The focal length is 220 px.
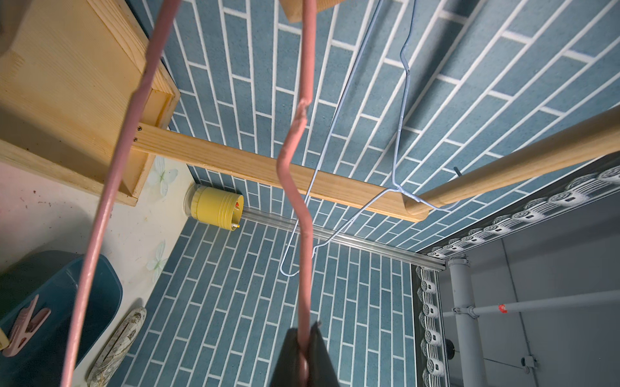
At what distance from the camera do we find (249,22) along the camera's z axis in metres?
0.317

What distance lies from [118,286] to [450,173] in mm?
683

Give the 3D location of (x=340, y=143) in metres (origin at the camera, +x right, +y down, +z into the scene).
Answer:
(0.080, -0.129, 0.468)

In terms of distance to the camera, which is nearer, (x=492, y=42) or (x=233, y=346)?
(x=492, y=42)

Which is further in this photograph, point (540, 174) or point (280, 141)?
point (280, 141)

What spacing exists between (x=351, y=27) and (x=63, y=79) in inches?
15.22

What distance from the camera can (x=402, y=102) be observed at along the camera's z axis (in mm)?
359

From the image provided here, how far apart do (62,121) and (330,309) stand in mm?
737

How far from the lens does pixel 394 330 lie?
28.52 inches

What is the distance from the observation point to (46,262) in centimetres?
29.1

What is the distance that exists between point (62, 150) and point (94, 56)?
0.136 meters

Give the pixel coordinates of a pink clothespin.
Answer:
(27, 322)

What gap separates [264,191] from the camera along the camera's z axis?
69.8cm

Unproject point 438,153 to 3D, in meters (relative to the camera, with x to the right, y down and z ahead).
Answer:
(0.272, -0.101, 0.436)

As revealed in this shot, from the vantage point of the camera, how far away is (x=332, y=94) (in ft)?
1.252

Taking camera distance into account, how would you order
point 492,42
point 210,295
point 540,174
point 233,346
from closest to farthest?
1. point 540,174
2. point 492,42
3. point 233,346
4. point 210,295

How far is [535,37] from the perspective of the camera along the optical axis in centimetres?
26.6

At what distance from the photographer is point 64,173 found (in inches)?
10.82
